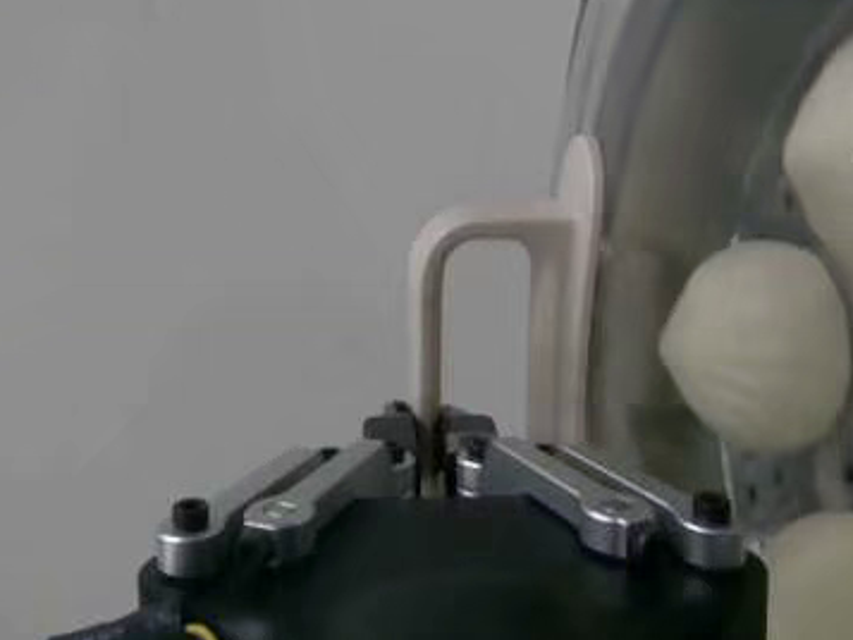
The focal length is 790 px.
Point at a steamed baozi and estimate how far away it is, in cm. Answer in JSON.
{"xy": [756, 333], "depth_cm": 26.9}
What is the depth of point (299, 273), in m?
0.520
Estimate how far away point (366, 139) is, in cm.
50.8
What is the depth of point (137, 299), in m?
0.518
